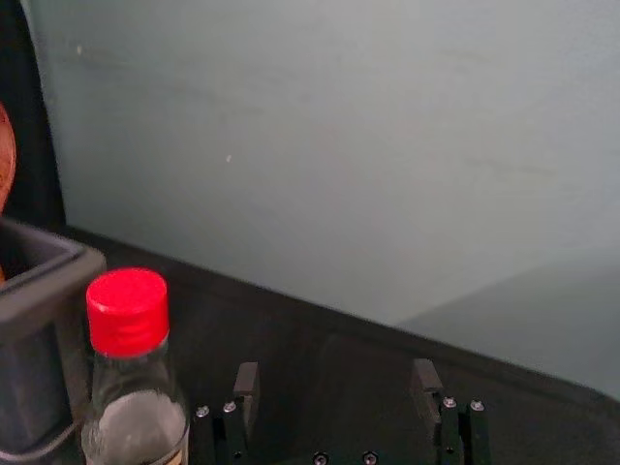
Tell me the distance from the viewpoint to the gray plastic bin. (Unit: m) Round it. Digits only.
0.18
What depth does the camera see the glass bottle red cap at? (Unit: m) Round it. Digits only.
0.14
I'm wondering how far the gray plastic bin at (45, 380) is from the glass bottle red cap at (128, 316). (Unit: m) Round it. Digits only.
0.08
